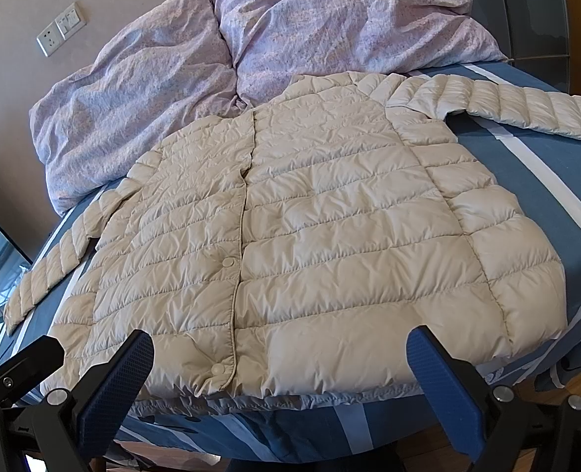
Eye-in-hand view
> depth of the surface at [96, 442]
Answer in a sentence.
The camera sees the surface at [96, 442] at a depth of 5.6 cm.
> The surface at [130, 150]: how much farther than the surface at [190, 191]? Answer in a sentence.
From the camera, the surface at [130, 150] is more distant than the surface at [190, 191] by 25.7 cm.
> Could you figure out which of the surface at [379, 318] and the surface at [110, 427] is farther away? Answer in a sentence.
In this photo, of the surface at [379, 318] and the surface at [110, 427], the more distant one is the surface at [379, 318].
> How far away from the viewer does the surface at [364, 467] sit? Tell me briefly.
The surface at [364, 467] sits 30.1 cm from the camera.
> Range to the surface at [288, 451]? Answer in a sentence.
The camera is separated from the surface at [288, 451] by 30.2 cm.
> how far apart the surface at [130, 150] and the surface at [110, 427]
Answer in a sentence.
The segment joining the surface at [130, 150] and the surface at [110, 427] has a length of 69.5 cm.
